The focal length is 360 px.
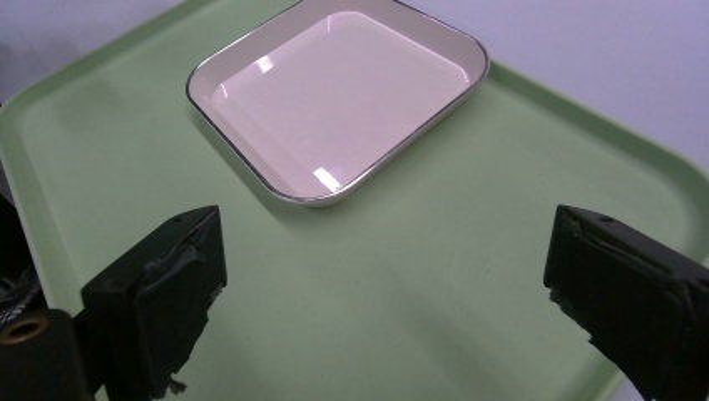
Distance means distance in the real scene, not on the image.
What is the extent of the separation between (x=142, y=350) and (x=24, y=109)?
0.315 meters

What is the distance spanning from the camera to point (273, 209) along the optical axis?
20.2cm

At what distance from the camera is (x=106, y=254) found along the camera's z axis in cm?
20.1

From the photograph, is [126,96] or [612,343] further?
[126,96]

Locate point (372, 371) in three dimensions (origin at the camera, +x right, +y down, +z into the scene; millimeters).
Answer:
(8, 73, 154)

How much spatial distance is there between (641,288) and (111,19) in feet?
1.392

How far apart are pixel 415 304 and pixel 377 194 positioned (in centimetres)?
6.2

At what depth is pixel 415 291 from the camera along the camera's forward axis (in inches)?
6.61

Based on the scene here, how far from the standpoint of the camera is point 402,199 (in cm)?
19.3

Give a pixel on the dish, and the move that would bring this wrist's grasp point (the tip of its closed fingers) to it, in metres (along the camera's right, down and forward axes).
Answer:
[335,92], offset (-0.021, -0.078, 0.128)

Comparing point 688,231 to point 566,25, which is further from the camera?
point 566,25

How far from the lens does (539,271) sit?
0.536 ft

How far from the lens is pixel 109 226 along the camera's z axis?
0.212 m

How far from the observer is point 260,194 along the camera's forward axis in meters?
0.209

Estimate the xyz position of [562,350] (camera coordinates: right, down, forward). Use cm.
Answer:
(8.5, 6.1, 14.7)

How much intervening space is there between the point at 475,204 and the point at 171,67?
0.248 m

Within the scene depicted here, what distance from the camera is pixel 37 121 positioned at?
26.8cm

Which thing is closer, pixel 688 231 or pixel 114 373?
pixel 114 373
